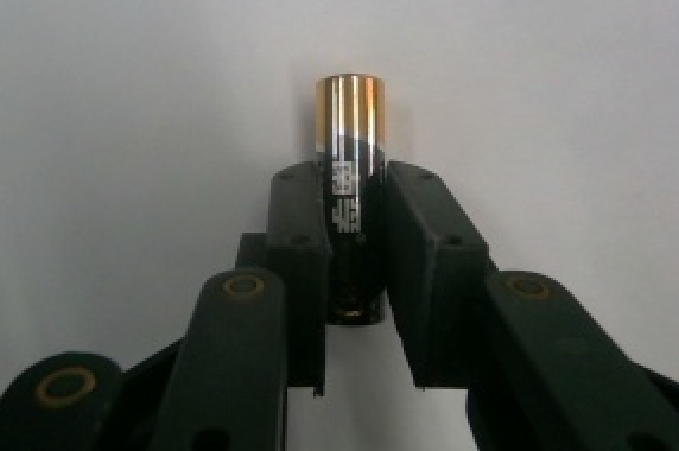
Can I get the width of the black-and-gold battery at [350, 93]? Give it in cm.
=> 1.0 centimeters.
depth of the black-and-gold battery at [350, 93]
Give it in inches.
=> 3.6 inches.
